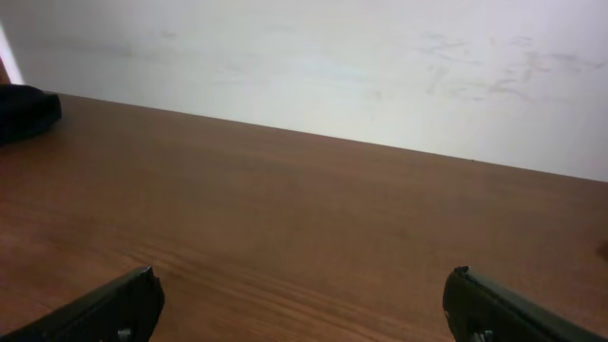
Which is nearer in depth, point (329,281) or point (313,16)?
point (329,281)
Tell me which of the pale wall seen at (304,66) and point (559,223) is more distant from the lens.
the pale wall seen at (304,66)
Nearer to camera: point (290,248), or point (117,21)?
point (290,248)
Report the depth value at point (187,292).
29.3 centimeters
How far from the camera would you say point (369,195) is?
45.5 centimeters
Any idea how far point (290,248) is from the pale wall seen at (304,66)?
38.1 centimeters
